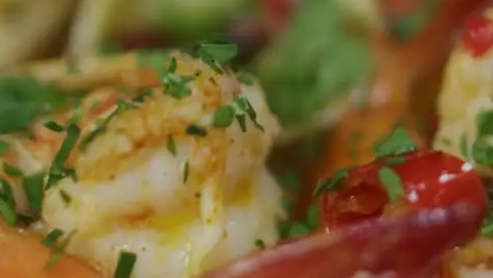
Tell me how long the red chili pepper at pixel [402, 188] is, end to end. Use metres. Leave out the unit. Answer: 0.016
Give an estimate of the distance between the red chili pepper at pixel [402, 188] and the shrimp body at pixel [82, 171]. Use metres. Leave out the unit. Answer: 0.031
